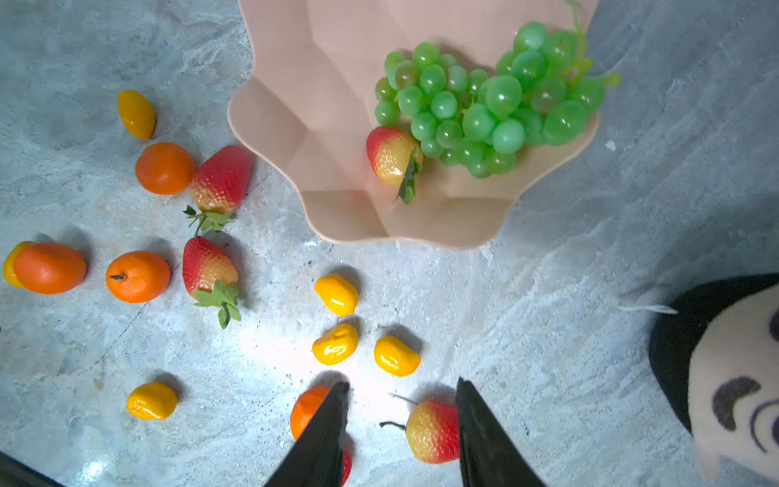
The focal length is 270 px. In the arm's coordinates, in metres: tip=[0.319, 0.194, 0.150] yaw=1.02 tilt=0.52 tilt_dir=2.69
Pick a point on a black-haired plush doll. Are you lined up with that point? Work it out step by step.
Black-haired plush doll: pixel (716, 359)
Where the gripper would land: (406, 312)
Gap right in the picture ~ 0.181 m
Gap up in the picture ~ -0.008 m
Picture right, in the arm's axes = (cos(yaw), sin(yaw)) = (cos(1.02), sin(1.02)) = (0.523, 0.852)
Picture up, in the arm's axes = (-sin(yaw), cos(yaw)) = (-0.852, 0.523)
Move = gap right * picture right + gap up * picture up = 0.181 * (0.523, 0.852) + (-0.008) * (-0.852, 0.523) = (0.101, 0.150) m
Target = tip + move = (0.319, 0.194) + (0.101, 0.150) = (0.420, 0.344) m
Distance to move = sqrt(0.101**2 + 0.150**2) = 0.181 m
Lined up (within 0.02 m)? 0.181 >= 0.02, so no
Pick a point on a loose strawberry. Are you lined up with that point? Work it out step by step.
Loose strawberry: pixel (432, 432)
Where the gripper would land: (406, 312)
Gap right in the picture ~ 0.021 m
Gap up in the picture ~ -0.080 m
Picture right, in the arm's axes = (cos(yaw), sin(yaw)) = (cos(1.02), sin(1.02)) = (0.523, 0.852)
Picture up, in the arm's axes = (-sin(yaw), cos(yaw)) = (-0.852, 0.523)
Move = gap right * picture right + gap up * picture up = 0.021 * (0.523, 0.852) + (-0.080) * (-0.852, 0.523) = (0.079, -0.024) m
Target = tip + move = (0.319, 0.194) + (0.079, -0.024) = (0.398, 0.170) m
Distance to move = sqrt(0.079**2 + (-0.024)**2) = 0.083 m
Lined up (within 0.02 m)? 0.083 >= 0.02, so no
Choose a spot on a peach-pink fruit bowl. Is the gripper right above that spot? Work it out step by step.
Peach-pink fruit bowl: pixel (321, 85)
Where the gripper would land: (406, 312)
Gap right in the picture ~ -0.075 m
Gap up in the picture ~ 0.184 m
Picture right, in the arm's axes = (cos(yaw), sin(yaw)) = (cos(1.02), sin(1.02)) = (0.523, 0.852)
Picture up, in the arm's axes = (-sin(yaw), cos(yaw)) = (-0.852, 0.523)
Move = gap right * picture right + gap up * picture up = -0.075 * (0.523, 0.852) + 0.184 * (-0.852, 0.523) = (-0.196, 0.032) m
Target = tip + move = (0.319, 0.194) + (-0.196, 0.032) = (0.123, 0.226) m
Distance to move = sqrt((-0.196)**2 + 0.032**2) = 0.199 m
Lined up (within 0.02 m)? 0.199 >= 0.02, so no
